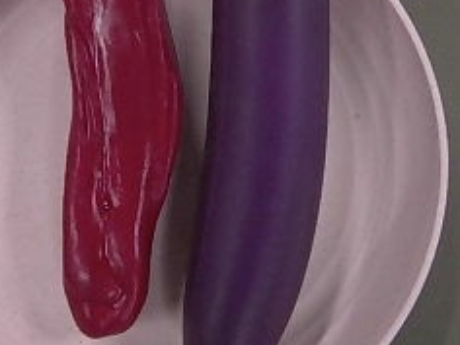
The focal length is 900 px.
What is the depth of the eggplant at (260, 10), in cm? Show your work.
Physical size: about 3.6 cm
Endpoints: (212, 8), (327, 13)
Apparent size = sqrt((327 - 212)^2 + (13 - 8)^2) = 115 px
Depth = focal length * physical size / apparent size = 900 * 3.6 / 115 = 28.2 cm
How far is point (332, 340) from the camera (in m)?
0.31
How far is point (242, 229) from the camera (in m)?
0.28
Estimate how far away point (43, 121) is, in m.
0.32
